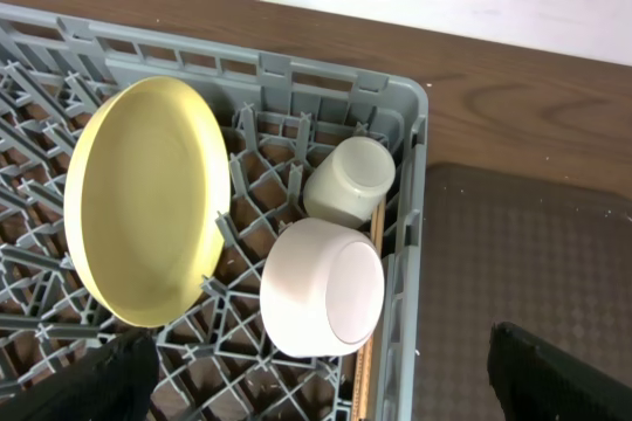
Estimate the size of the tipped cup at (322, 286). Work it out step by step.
Actual span ≈ 10.6 cm
Edge pixels: (322, 220), (322, 356)
Span in the image = 356 - 220 = 136 px
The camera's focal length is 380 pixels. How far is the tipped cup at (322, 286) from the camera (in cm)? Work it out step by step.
Depth = focal length * actual span / span in the image = 380 * 10.6 / 136 = 29.6 cm
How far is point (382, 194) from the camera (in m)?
0.32
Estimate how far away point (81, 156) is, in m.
0.21
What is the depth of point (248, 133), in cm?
38.6
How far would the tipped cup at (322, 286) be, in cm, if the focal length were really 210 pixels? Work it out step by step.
Depth = focal length * actual span / span in the image = 210 * 10.6 / 136 = 16.4 cm
